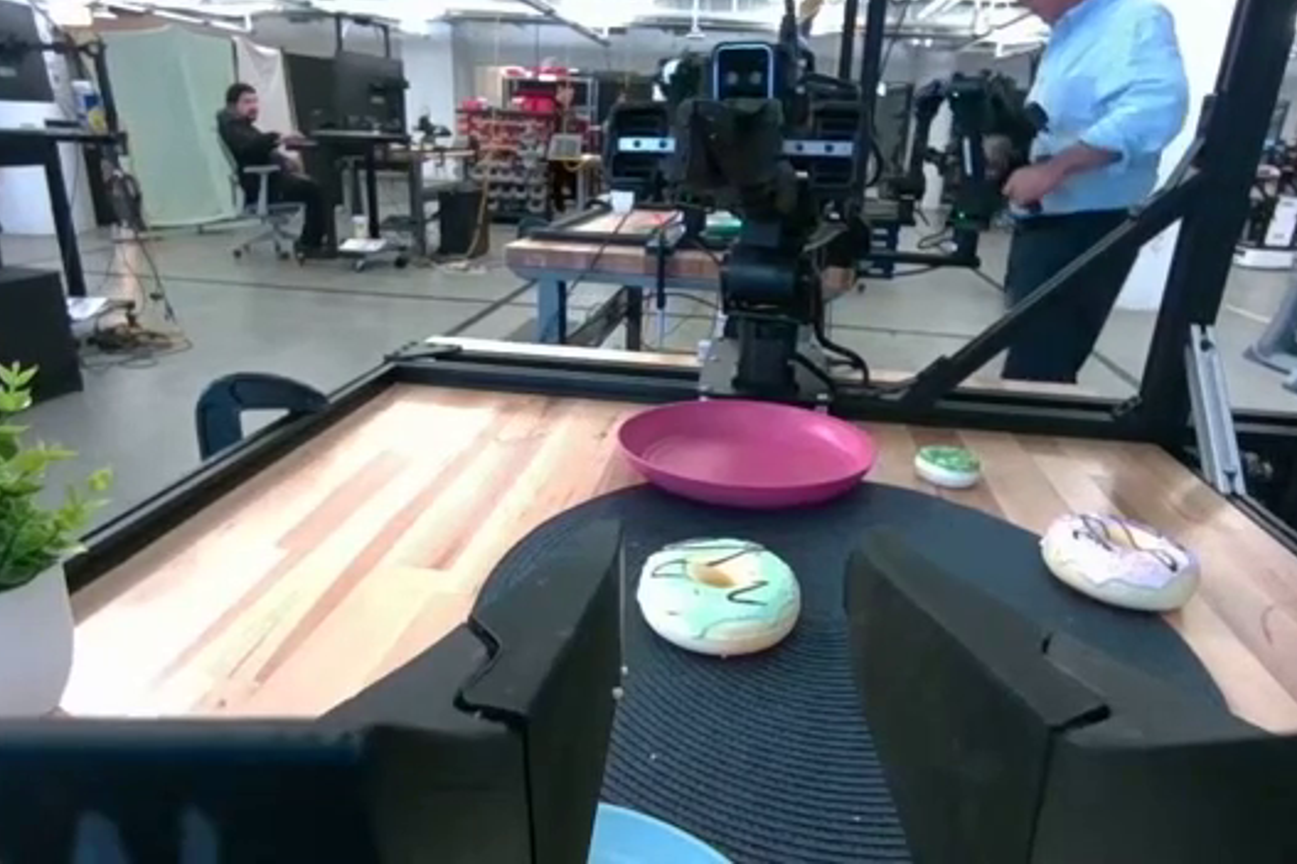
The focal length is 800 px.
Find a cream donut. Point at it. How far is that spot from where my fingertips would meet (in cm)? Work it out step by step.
Where the fingertips would meet: at (749, 568), depth: about 11.0 cm
Cream donut: at (714, 584), depth: about 42.1 cm
Ahead = object depth - fingertip depth = 42.1 - 11.0 = 31.1 cm
Right of the fingertips: about 1.1 cm
Down from the fingertips: about 6.3 cm
Straight-line distance = sqrt(ahead^2 + right^2 + down^2) = sqrt(31.1^2 + 1.1^2 + 6.3^2) = 31.8 cm
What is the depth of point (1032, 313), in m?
0.723
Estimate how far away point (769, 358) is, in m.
0.757
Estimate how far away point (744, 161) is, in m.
0.569
